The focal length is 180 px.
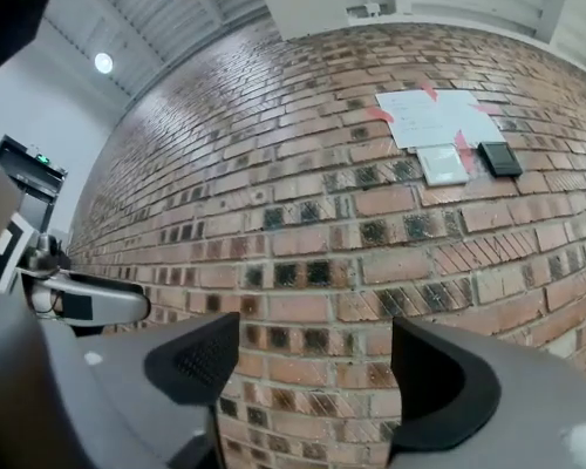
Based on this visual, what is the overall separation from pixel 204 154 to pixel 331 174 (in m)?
0.473

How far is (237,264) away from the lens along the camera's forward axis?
0.378m

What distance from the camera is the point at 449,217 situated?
24.3 centimetres

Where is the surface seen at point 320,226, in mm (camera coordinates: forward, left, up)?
(332, -52, 14)

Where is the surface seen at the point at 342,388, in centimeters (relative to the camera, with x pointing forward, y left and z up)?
(23.5, -7.7, -26.0)

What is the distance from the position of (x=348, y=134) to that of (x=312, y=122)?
0.114 metres

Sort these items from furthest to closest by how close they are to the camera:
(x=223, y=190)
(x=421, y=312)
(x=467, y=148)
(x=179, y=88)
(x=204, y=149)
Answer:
(x=179, y=88) > (x=204, y=149) > (x=223, y=190) > (x=467, y=148) > (x=421, y=312)

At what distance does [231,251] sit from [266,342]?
207 mm

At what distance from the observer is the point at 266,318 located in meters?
0.320

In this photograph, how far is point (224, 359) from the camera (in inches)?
2.84

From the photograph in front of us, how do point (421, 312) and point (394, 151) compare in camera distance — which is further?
point (394, 151)

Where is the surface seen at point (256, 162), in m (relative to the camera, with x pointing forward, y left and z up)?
(0.448, 0.100, 0.190)

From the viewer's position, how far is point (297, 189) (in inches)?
14.79

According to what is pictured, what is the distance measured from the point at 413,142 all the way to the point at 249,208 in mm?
399

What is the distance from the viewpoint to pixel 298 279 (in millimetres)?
319

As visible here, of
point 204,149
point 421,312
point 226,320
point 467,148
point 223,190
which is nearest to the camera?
point 226,320

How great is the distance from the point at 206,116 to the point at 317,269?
816mm

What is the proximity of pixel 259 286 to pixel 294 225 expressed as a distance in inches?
5.52

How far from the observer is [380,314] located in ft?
0.821

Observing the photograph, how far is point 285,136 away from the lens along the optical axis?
1.447 feet

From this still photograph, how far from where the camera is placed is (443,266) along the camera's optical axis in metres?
0.230

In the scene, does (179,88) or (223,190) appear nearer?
(223,190)

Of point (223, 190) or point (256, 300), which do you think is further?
point (223, 190)
